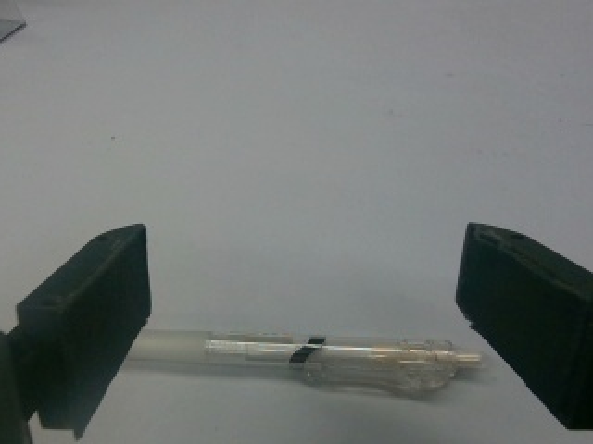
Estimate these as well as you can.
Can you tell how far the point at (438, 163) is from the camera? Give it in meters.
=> 0.212 m
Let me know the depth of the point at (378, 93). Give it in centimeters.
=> 25.1 cm
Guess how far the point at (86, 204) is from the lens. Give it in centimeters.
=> 20.7 cm
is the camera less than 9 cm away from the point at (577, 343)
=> Yep
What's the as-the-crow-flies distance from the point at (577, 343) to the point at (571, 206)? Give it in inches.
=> 5.8 in
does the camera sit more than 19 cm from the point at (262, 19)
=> Yep
